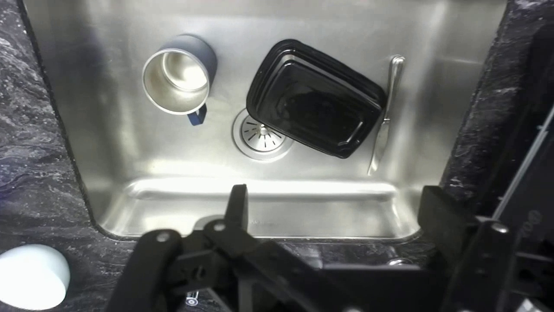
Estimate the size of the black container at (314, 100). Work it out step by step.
True span ≈ 20.4 cm
Edge pixels: (258, 70), (372, 128)
Apparent span = √((372 - 258)² + (128 - 70)²) = 128 px
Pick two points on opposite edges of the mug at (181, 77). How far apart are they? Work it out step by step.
True span ≈ 12.0 cm
Edge pixels: (165, 111), (200, 39)
Apparent span = √((200 - 165)² + (111 - 39)²) = 80 px
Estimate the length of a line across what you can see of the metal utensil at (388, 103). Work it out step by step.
True span ≈ 22.1 cm
Edge pixels: (373, 172), (399, 55)
Apparent span = √((399 - 373)² + (172 - 55)²) = 120 px
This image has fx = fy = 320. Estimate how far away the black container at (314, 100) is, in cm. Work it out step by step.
Depth = focal length × true span / apparent span = 320 × 20.4 / 128 = 51.0 cm
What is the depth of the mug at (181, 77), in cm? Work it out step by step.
Depth = focal length × true span / apparent span = 320 × 12.0 / 80 = 48.0 cm
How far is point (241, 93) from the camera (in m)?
0.530
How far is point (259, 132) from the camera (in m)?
0.568
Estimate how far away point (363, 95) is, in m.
0.488
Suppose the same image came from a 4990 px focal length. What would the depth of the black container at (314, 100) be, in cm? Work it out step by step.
Depth = focal length × true span / apparent span = 4990 × 20.4 / 128 = 795.3 cm
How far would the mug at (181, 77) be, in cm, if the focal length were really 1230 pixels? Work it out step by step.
Depth = focal length × true span / apparent span = 1230 × 12.0 / 80 = 184.5 cm
